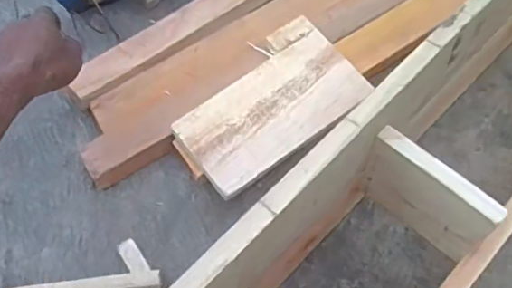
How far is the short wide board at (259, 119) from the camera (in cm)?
66.8
